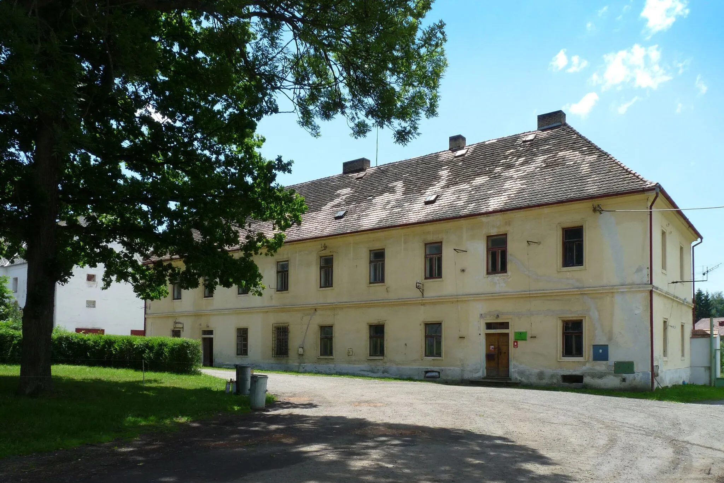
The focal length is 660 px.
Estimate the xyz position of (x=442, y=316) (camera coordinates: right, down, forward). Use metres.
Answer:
(3.24, 2.99, 26.55)

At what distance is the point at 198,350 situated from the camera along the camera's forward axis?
2277cm

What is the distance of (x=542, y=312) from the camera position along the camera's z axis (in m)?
23.9

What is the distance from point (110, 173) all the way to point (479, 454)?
9.14m

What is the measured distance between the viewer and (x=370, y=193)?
31.9m

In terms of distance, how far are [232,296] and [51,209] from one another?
71.2ft

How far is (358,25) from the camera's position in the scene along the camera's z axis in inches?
492

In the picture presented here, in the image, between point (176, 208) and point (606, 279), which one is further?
point (606, 279)

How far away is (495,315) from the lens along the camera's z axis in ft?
82.1

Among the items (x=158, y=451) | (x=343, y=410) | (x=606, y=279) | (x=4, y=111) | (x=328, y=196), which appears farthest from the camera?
(x=328, y=196)

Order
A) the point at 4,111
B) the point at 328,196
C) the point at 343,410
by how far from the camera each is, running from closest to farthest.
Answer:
1. the point at 4,111
2. the point at 343,410
3. the point at 328,196

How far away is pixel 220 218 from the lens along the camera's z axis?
1584 cm

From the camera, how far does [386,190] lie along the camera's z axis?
31266 millimetres

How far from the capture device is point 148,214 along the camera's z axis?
15438 mm

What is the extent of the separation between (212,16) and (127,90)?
2.60 m

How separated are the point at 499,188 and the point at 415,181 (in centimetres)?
530

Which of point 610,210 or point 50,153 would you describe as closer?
point 50,153

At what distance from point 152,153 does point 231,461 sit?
826 cm

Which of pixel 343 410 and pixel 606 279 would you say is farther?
pixel 606 279

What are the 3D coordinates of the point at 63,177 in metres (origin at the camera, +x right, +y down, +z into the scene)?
(-6.54, -1.40, 14.49)

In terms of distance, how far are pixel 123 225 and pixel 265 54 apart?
17.8 ft

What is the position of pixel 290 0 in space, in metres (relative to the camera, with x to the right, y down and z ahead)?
(-1.35, -4.54, 12.51)

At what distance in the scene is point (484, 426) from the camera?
40.1ft
